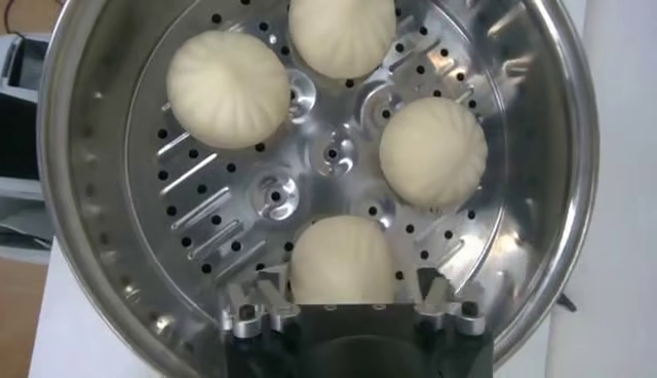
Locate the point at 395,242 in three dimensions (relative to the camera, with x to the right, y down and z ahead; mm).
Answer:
(47, 37, 251)

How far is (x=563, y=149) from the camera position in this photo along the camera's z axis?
0.190 meters

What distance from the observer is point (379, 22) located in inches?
8.43

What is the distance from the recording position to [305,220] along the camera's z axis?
24.1 cm

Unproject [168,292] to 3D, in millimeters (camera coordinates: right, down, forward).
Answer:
(-102, 62, 212)

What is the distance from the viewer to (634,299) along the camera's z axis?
42.9 cm

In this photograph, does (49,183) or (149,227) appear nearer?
(49,183)

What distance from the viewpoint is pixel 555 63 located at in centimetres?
19.1

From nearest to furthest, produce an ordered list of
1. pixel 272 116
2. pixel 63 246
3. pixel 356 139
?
pixel 63 246 < pixel 272 116 < pixel 356 139

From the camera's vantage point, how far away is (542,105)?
0.201 metres

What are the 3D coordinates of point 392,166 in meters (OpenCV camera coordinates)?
(0.040, -0.017, 0.225)

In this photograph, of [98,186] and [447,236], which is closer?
[98,186]

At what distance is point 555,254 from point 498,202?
0.058m

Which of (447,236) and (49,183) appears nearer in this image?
(49,183)

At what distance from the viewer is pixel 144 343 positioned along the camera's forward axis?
0.159 metres

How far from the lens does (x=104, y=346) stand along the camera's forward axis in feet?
1.175

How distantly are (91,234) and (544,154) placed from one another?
0.253m

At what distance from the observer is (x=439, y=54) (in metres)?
0.253

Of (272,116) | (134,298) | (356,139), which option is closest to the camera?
(134,298)

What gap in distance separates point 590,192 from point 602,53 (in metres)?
0.336

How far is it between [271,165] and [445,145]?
11.6 cm

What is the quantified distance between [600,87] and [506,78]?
27.9 centimetres

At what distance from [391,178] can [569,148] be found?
10.2 cm
